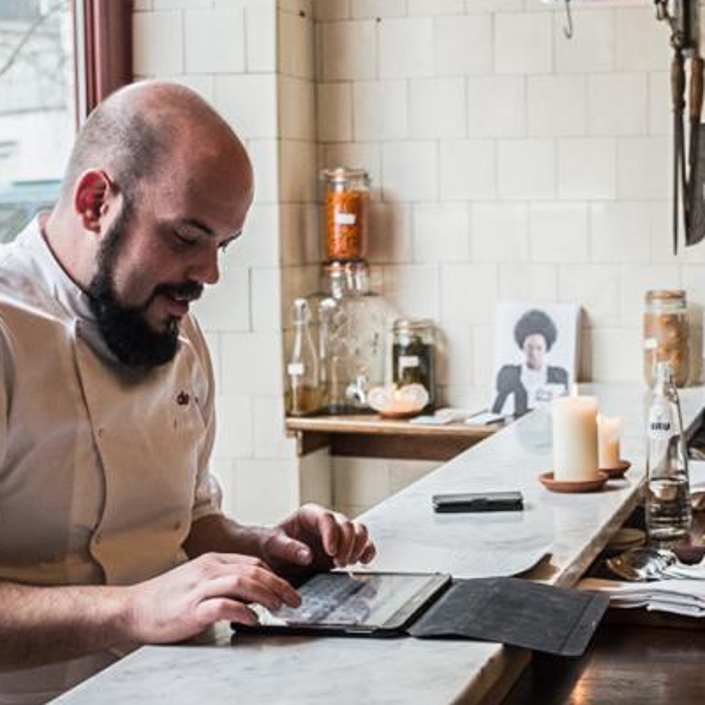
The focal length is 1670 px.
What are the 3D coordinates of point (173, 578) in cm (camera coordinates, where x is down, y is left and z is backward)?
(26, 20, -189)

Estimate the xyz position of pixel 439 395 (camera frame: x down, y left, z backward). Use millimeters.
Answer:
(113, -229, -4403)

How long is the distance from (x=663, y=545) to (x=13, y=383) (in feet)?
3.44

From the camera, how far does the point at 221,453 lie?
4.31 meters

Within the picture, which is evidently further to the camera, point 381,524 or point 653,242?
point 653,242

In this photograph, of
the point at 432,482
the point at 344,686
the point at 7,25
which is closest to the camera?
the point at 344,686

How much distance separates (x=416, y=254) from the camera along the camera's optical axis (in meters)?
4.37

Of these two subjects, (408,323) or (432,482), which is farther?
(408,323)

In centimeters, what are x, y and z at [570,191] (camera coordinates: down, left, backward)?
(-41, -55, -425)

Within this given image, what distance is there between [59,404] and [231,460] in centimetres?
218

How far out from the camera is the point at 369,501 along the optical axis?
14.5 feet

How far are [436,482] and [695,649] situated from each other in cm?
93

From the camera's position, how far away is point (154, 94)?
2163 millimetres

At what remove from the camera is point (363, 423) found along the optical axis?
415cm

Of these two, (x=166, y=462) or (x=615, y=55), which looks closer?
(x=166, y=462)

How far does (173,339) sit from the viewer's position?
2.25m

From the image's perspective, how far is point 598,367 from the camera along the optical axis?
4276mm

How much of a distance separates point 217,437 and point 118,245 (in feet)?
7.15

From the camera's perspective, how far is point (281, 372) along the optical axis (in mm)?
4230

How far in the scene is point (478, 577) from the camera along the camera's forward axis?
216 centimetres

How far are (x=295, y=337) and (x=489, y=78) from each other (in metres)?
0.83

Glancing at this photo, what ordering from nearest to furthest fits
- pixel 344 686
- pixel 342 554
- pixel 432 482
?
pixel 344 686, pixel 342 554, pixel 432 482

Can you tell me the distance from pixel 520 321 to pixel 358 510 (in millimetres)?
664
